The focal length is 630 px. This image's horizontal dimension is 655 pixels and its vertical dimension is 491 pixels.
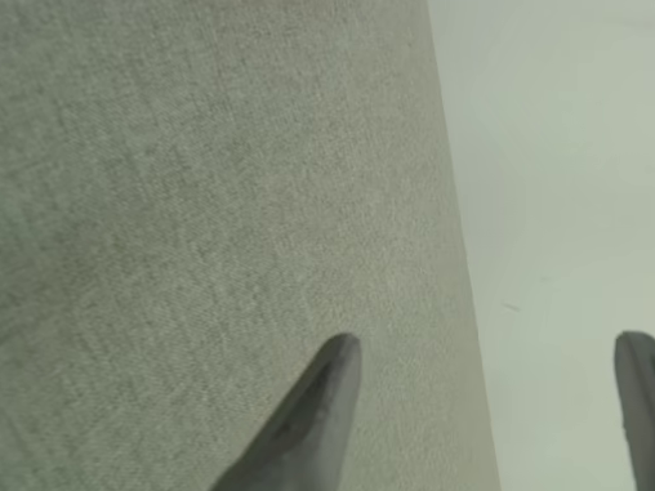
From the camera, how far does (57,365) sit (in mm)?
139

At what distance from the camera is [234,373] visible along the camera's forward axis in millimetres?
182

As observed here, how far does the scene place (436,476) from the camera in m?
0.325

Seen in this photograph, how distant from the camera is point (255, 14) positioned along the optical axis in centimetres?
20.4

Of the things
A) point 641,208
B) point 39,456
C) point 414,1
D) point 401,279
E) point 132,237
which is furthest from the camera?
point 641,208

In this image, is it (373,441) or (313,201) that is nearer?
(313,201)

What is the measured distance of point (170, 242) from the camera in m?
0.166

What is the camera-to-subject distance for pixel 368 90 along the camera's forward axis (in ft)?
0.899

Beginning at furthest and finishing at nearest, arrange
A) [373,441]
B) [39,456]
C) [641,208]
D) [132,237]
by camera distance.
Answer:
1. [641,208]
2. [373,441]
3. [132,237]
4. [39,456]

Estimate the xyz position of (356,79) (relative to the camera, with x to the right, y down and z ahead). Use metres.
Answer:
(0.013, -0.066, 0.265)

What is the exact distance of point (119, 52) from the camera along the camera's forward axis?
0.517 ft

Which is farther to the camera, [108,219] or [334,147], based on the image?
[334,147]

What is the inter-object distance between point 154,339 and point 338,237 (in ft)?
0.307

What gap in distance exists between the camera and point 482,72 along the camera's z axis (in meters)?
0.554

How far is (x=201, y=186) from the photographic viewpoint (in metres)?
0.177

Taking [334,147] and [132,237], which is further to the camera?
[334,147]

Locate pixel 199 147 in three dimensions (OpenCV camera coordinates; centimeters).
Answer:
(-3.1, -2.4, 17.7)

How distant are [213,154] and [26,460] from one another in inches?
3.43

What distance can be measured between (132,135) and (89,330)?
4.5 centimetres

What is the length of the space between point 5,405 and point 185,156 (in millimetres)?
72

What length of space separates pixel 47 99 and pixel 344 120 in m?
0.127

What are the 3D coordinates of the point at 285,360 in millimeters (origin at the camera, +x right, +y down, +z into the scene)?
(-13, 36, 203)

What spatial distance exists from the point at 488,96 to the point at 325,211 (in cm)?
37.4
